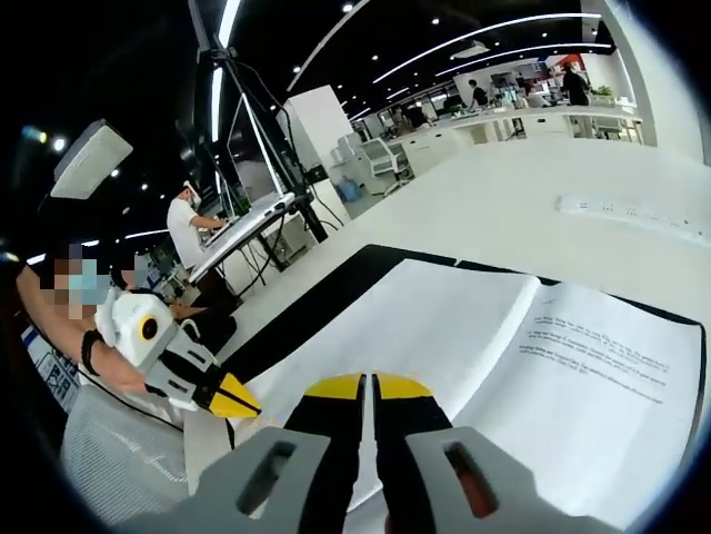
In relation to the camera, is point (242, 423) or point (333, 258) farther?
point (333, 258)

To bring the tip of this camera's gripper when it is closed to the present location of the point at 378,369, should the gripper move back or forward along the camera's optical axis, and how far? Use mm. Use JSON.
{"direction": "forward", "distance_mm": 54}

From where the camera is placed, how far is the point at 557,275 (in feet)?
0.537

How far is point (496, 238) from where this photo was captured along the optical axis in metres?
0.254

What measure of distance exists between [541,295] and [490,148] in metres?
0.748

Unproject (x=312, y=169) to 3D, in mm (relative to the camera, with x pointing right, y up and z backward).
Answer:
(-963, 1892, -3974)

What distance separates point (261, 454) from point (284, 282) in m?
0.414

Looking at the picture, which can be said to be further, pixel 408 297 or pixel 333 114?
pixel 333 114

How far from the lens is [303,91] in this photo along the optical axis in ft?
11.643

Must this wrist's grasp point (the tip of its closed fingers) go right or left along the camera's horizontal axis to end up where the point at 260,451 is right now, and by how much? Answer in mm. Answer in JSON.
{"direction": "left", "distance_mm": 32}

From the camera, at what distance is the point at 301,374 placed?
8.29 inches

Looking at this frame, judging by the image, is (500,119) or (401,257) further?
(500,119)

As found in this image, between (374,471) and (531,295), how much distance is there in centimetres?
16.9

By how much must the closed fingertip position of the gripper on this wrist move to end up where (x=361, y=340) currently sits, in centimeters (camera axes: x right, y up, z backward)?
(-0.7, -0.4, -9.2)

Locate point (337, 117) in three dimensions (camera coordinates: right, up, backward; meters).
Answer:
(-0.537, 2.993, -3.813)

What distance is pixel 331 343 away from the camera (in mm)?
233

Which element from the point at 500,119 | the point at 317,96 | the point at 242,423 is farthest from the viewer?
the point at 317,96

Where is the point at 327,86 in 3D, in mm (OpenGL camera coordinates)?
(-767, 3776, -3627)

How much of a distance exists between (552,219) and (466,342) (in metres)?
0.216

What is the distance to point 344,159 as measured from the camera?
3544 millimetres

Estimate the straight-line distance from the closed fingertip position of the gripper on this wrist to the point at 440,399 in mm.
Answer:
48

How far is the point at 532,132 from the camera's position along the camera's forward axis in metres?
1.359

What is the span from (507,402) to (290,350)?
0.226 metres

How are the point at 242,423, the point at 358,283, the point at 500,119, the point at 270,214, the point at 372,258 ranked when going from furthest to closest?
the point at 500,119 → the point at 270,214 → the point at 372,258 → the point at 358,283 → the point at 242,423

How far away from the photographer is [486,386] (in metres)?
0.119

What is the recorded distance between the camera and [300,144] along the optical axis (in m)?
3.877

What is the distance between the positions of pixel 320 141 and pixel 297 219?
2651mm
